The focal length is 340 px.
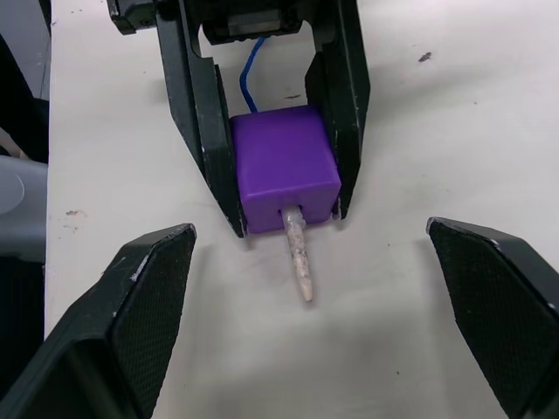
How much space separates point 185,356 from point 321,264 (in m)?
0.05

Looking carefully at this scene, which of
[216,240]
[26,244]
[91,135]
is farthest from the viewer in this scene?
[26,244]

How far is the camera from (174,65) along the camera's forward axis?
0.10 meters

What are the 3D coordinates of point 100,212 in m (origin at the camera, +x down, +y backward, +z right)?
(0.002, -0.123, -0.065)

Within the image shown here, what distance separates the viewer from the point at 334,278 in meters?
0.11

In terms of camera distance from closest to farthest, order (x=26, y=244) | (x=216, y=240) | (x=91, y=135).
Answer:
(x=216, y=240) < (x=91, y=135) < (x=26, y=244)

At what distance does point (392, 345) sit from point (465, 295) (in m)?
0.03

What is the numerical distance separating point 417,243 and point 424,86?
71mm

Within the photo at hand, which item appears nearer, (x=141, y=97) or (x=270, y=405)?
(x=270, y=405)

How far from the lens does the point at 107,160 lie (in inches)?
5.23

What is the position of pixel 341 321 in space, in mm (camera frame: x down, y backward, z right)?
(35, -103, 19)

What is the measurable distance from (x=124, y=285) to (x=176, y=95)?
0.06 m

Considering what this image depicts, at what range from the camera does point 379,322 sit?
0.10m

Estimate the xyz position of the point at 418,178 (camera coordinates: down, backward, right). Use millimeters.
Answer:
(-10, -123, 50)

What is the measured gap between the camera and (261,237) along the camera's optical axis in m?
0.12

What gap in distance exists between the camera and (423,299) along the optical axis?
0.10 m

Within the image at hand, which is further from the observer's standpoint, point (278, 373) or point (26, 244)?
point (26, 244)

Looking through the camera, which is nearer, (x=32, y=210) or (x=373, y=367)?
(x=373, y=367)

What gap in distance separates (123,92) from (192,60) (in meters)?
0.07

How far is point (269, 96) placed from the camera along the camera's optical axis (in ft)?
0.47

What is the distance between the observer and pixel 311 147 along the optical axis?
10.0cm

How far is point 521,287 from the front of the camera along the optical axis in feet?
0.21

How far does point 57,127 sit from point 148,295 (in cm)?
11.1
